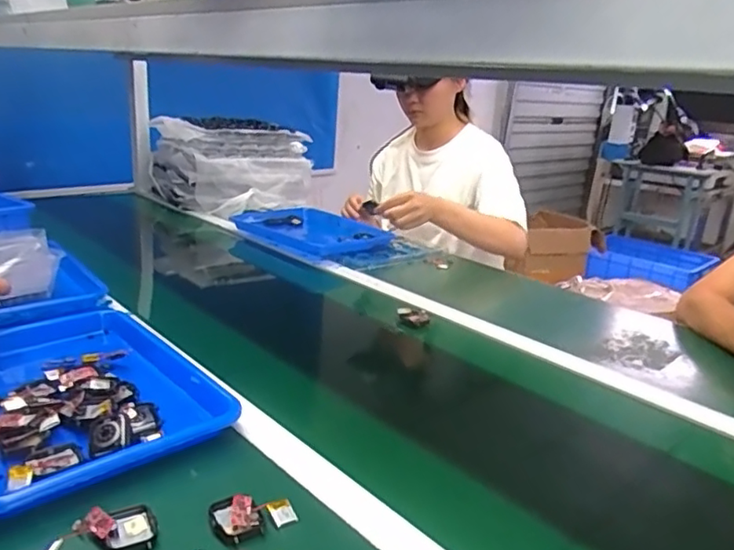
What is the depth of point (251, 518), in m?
0.485
